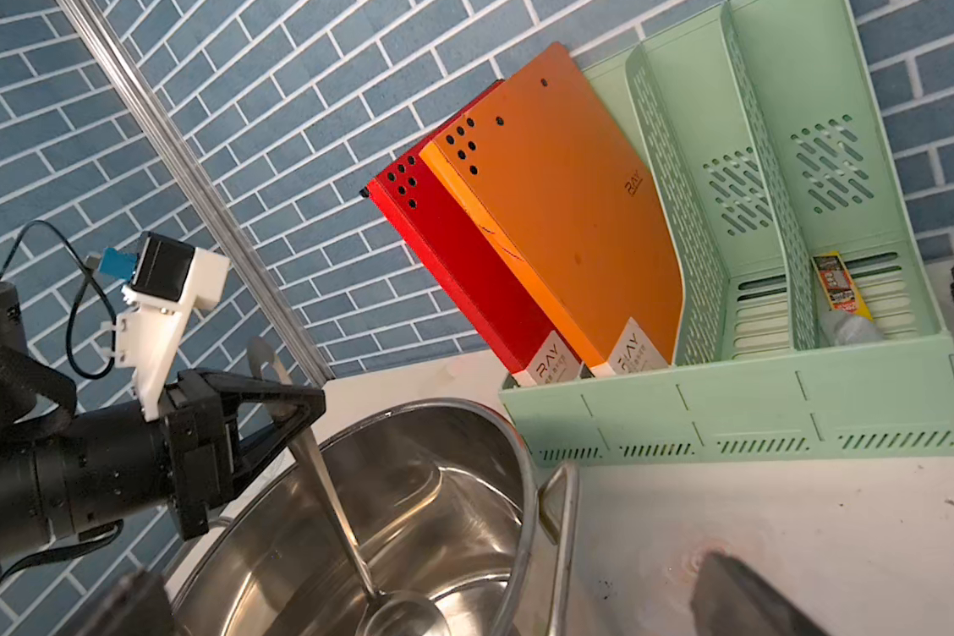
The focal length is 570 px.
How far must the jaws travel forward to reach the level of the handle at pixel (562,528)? 12.6 centimetres
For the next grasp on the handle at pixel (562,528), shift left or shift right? right
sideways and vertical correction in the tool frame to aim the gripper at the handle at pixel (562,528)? 6.7 centimetres to the right / 13.7 centimetres down
